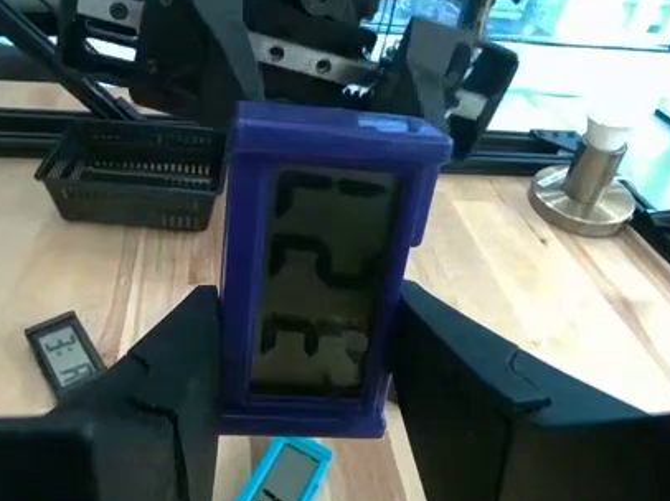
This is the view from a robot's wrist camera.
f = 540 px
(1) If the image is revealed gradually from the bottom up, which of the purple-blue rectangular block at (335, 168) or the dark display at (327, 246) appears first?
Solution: the dark display
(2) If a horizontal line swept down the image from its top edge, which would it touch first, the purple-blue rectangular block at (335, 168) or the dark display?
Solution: the purple-blue rectangular block
